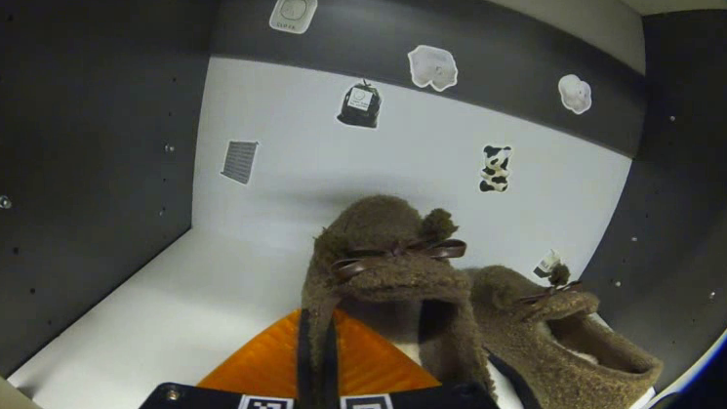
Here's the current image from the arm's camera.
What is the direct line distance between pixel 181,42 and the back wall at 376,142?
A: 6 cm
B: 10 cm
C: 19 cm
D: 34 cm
C
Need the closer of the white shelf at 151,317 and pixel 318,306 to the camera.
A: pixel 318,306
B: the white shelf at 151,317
A
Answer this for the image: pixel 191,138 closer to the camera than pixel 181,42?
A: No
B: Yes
A
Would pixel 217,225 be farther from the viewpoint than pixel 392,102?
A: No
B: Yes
B
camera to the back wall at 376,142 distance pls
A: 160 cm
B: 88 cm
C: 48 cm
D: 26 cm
D
